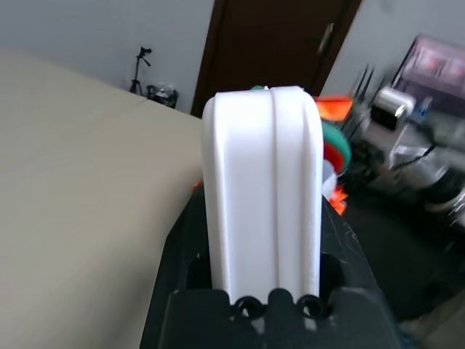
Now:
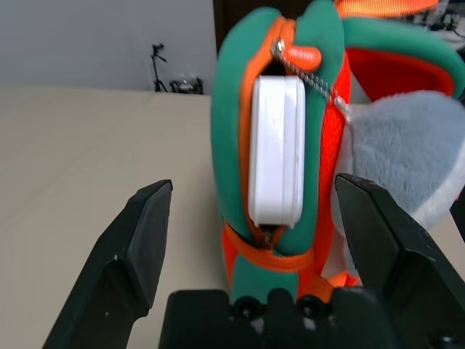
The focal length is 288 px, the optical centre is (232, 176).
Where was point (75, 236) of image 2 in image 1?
[79, 192]
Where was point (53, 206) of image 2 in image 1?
[60, 165]
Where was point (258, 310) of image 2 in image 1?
on the gripper
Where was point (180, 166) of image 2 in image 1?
[163, 162]
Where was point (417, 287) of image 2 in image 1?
on the gripper
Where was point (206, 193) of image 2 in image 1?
[181, 188]
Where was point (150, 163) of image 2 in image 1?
[140, 154]
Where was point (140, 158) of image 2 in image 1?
[132, 148]
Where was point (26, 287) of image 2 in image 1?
[41, 217]
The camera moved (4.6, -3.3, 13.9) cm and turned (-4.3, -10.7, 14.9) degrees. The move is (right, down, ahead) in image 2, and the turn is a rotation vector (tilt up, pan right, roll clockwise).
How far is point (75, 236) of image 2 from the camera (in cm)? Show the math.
In image 1: (79, 192)
Lens distortion: small
Corrected for the turn = (79, 192) rotated by (4.3, 10.7, -14.9) degrees = (148, 199)
Disparity in x = 148 - 75 = 73 px
Pixels from centre = 148 - 232 = -84 px
Depth = (focal length * move right - pixels from centre * move ahead) / disparity = (288 * 4.6 - (-84) * 13.9) / 73 = (1324.8 - (-1167.6)) / 73 = 2492.4 / 73 = 34.1 cm
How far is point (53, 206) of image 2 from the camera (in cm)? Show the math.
In image 1: (60, 165)
Lens distortion: small
Corrected for the turn = (60, 165) rotated by (4.3, 10.7, -14.9) degrees = (126, 180)
Disparity in x = 126 - 53 = 73 px
Pixels from centre = 126 - 232 = -106 px
Depth = (focal length * move right - pixels from centre * move ahead) / disparity = (288 * 4.6 - (-106) * 13.9) / 73 = (1324.8 - (-1473.4)) / 73 = 2798.2 / 73 = 38.3 cm
